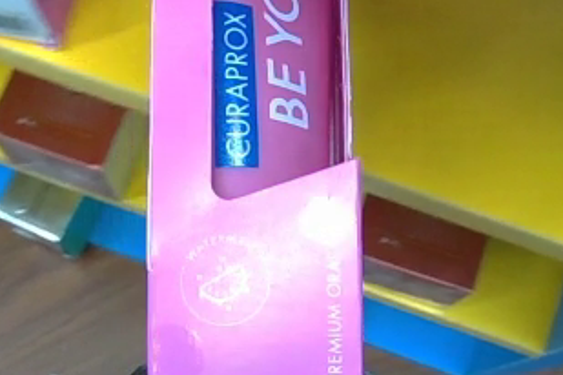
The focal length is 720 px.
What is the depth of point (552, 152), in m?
0.207
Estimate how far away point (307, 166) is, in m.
0.131
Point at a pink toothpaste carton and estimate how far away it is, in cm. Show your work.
Position in the image: (254, 237)
Edge pixels: (149, 190), (359, 189)
Apparent span = sqrt((359 - 149)^2 + (190 - 189)^2) = 210 px
Actual span: about 3.6 cm
Distance = focal length * actual span / apparent span = 720 * 3.6 / 210 = 12.3 cm
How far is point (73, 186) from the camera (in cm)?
34.2
